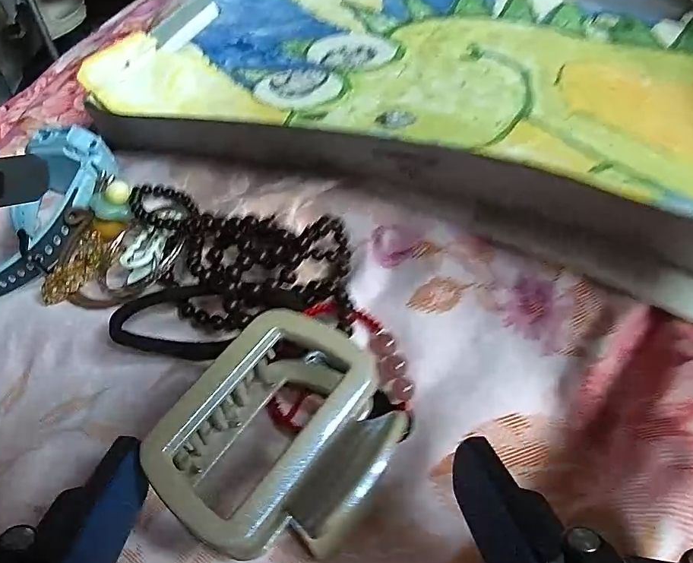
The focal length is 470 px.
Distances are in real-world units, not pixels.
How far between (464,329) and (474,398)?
0.083 feet

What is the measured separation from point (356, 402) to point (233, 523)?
0.138ft

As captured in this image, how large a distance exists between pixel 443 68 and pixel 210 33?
157mm

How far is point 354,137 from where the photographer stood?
16.5 centimetres

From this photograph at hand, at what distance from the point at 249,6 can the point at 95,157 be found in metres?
0.19

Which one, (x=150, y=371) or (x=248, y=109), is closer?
(x=150, y=371)

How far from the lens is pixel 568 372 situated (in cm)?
14.7

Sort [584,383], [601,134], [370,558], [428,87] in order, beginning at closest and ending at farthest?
[370,558]
[584,383]
[601,134]
[428,87]

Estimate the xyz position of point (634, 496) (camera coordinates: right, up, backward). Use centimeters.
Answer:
(7.2, -4.9, -8.9)

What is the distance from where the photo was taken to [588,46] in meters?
0.23

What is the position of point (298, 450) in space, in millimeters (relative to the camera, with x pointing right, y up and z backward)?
(-11, -39, -102)

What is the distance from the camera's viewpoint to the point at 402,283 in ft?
0.55

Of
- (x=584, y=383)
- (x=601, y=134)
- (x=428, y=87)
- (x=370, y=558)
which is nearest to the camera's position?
(x=370, y=558)

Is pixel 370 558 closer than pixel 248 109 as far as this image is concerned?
Yes

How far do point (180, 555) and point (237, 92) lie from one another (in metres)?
0.23

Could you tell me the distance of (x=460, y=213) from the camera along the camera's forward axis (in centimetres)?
18.2

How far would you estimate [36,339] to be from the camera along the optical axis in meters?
0.16

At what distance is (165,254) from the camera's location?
0.560 ft

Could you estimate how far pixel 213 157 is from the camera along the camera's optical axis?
0.703 feet

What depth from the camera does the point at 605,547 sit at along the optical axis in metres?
0.07

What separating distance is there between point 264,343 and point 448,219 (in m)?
0.10

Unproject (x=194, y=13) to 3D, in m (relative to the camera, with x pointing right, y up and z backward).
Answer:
(-0.101, 0.192, -0.278)
